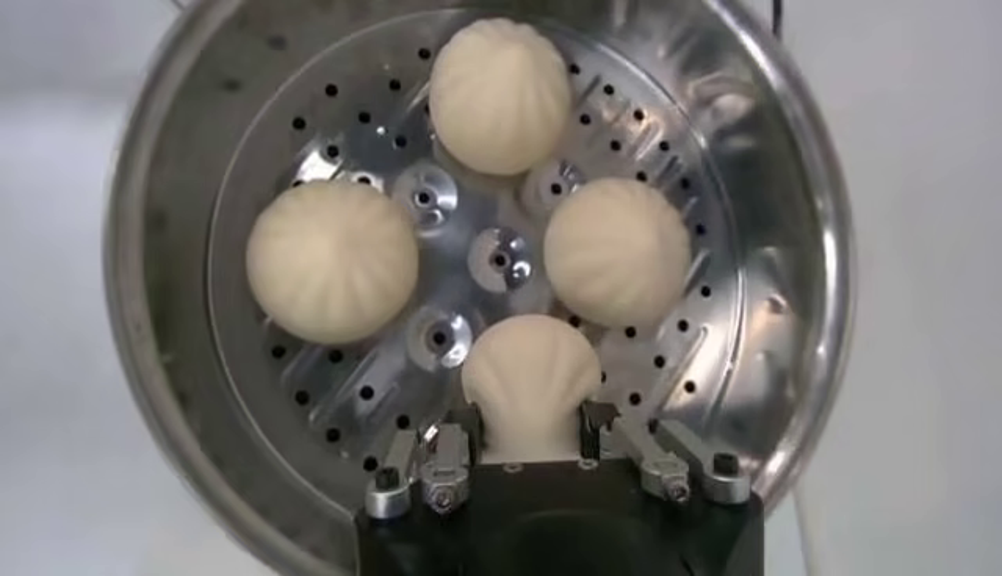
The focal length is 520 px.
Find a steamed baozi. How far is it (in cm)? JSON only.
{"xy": [332, 246], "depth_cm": 21.5}
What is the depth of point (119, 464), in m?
0.360
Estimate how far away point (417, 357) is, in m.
0.257
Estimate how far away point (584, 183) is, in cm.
28.2
